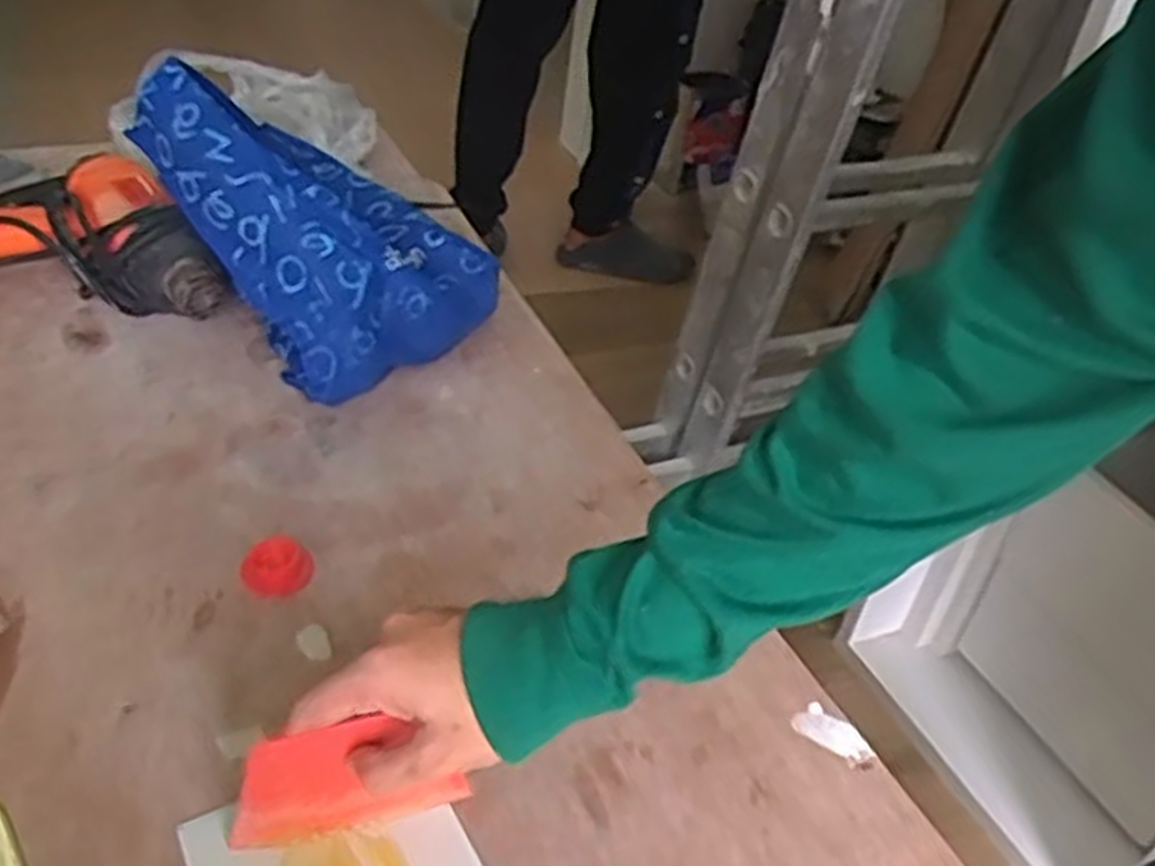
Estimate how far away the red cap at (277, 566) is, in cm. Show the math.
Edge pixels: (239, 566), (314, 566)
True span ≈ 4.6 cm
Span in pixels = 314 - 239 = 75 px
Focal length ≈ 1040 px
Depth = focal length * true span / span in pixels = 1040 * 4.6 / 75 = 63.8 cm
